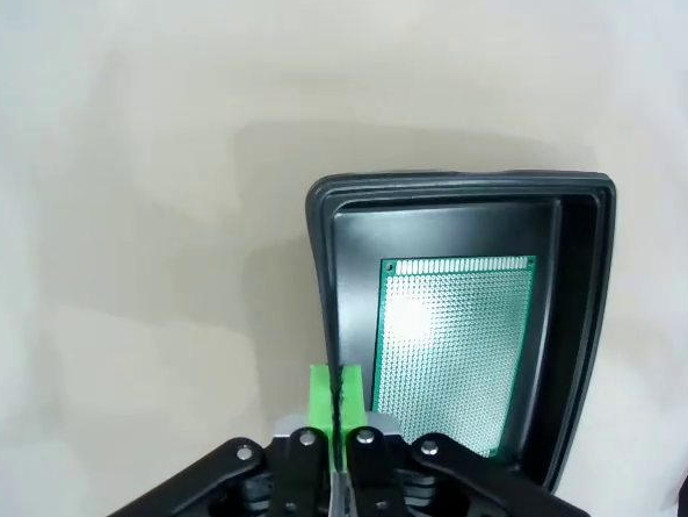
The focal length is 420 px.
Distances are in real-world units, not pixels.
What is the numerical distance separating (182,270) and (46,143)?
90mm

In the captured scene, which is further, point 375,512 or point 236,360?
point 236,360

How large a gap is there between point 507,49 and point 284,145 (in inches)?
4.33

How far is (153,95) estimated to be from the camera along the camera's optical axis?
154 millimetres

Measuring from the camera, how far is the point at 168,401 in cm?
18.9

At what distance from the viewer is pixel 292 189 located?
17.1 cm

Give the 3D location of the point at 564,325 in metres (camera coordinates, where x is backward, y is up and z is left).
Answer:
(-0.173, -0.031, -0.102)

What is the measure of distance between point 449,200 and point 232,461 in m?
0.12

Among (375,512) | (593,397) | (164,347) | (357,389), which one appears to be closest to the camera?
(375,512)

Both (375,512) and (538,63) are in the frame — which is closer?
(375,512)

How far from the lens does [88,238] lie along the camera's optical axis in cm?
16.5

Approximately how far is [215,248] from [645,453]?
0.35 metres

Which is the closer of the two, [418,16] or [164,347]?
[418,16]

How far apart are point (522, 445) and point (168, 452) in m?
0.19

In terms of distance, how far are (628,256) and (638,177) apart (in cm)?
4.5

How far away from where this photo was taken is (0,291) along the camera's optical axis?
0.541ft

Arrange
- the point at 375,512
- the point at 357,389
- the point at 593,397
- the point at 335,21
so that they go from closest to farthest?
1. the point at 375,512
2. the point at 357,389
3. the point at 335,21
4. the point at 593,397

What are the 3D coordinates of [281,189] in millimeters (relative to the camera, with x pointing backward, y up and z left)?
(-171, 28, 26)

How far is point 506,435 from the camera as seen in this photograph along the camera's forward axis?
0.19 meters

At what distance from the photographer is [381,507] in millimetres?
79

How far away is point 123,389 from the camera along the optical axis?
0.607ft

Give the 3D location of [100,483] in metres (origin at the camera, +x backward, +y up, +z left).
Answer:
(-0.199, -0.138, 0.149)

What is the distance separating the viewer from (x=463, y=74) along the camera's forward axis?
0.543ft
